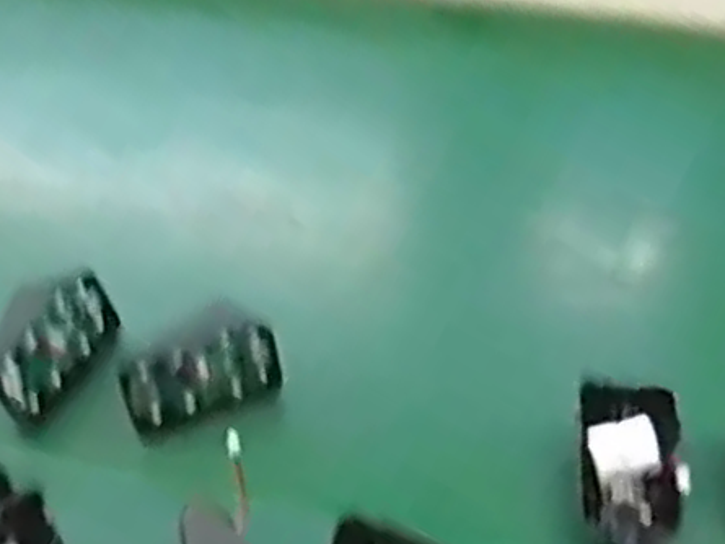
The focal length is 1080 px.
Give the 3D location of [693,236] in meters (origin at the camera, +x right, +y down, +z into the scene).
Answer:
(0.230, -0.024, 0.744)

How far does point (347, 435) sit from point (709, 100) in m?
0.381

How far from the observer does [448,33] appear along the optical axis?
743 mm

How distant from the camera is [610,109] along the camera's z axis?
0.744 m

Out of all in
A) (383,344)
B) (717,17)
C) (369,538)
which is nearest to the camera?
(369,538)

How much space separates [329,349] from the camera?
1.722ft

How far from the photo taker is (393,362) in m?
0.535

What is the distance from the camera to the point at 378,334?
0.545m

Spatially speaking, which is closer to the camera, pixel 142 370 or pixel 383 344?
pixel 142 370

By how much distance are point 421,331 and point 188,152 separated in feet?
0.661

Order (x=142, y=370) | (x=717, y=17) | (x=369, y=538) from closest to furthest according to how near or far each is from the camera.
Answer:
1. (x=369, y=538)
2. (x=142, y=370)
3. (x=717, y=17)

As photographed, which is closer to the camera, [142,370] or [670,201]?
[142,370]

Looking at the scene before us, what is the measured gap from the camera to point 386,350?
53.9 cm

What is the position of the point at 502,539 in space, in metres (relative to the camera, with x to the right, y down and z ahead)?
(0.064, 0.123, 0.492)

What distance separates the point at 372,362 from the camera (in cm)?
52.9

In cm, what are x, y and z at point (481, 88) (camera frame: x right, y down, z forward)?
(8.3, -12.7, 75.1)

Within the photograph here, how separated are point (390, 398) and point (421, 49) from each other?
31.2 cm

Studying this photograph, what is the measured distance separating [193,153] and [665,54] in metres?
0.325

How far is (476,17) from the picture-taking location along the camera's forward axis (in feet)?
2.425

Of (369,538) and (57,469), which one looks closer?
(369,538)

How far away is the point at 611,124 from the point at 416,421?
32.3 centimetres

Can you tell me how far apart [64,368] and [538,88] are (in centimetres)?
39.6

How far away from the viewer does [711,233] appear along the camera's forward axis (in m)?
0.740
